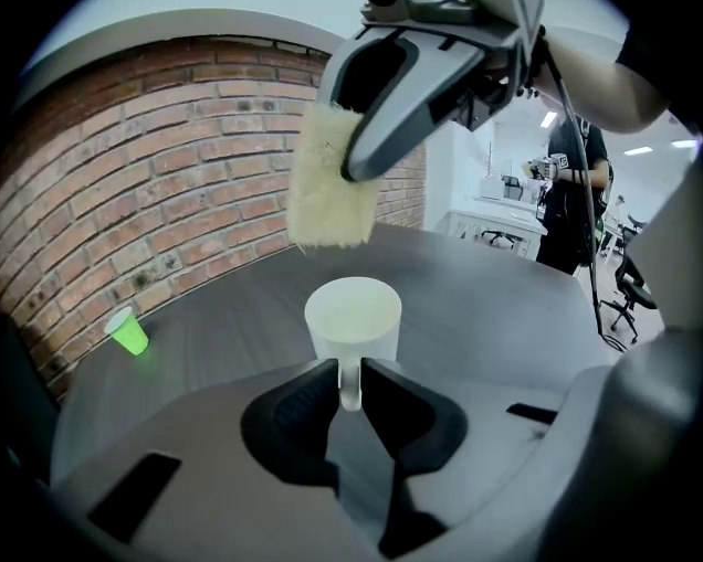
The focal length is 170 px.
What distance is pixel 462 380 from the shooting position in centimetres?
15.8

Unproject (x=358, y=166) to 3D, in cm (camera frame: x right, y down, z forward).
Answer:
(0.4, -6.4, 8.1)

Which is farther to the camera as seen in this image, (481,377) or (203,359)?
(203,359)

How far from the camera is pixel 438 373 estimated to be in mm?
171

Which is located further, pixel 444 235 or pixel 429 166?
pixel 429 166

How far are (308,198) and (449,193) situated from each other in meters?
1.32

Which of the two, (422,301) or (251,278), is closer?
(422,301)

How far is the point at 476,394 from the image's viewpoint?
0.14 meters

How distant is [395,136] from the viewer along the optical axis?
0.222 ft

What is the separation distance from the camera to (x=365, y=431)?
0.13 metres

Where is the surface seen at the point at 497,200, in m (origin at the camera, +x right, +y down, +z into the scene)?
(1.553, -0.851, 1.322)

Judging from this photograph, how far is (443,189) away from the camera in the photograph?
1038 mm

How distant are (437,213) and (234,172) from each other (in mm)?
1288

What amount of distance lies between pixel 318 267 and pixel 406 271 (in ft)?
0.69

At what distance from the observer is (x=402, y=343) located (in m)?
0.21

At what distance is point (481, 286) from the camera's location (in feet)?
0.97

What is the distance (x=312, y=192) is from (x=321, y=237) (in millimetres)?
31

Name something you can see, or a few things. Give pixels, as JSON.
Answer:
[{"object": "small cream-white cup", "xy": [353, 318]}]
